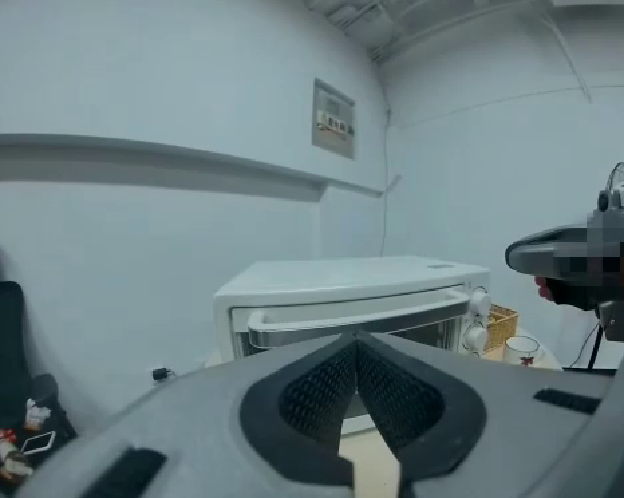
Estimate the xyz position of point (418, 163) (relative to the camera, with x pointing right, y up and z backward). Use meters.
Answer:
(0.888, 0.722, -1.461)

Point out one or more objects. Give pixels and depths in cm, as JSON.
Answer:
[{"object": "oven", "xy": [342, 293], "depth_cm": 23.9}]

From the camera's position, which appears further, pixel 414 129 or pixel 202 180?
pixel 414 129

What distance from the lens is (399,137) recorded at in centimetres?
157.5

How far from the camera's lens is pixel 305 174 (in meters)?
1.269

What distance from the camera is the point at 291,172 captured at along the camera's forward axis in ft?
3.984

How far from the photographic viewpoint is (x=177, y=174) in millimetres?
924

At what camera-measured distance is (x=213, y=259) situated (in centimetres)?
107.6

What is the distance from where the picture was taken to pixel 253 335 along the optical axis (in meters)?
0.189

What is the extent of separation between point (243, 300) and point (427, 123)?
191.4 centimetres

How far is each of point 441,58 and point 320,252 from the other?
6.899 ft

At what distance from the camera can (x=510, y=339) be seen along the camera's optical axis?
0.996ft

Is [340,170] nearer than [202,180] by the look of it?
No

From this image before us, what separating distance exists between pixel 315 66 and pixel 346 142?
0.644 meters

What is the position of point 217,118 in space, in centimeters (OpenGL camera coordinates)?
(-49.6, 63.8, -87.4)

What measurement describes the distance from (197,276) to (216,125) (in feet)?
2.534

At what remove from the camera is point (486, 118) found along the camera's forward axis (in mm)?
978

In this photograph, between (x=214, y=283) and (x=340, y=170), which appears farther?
(x=340, y=170)
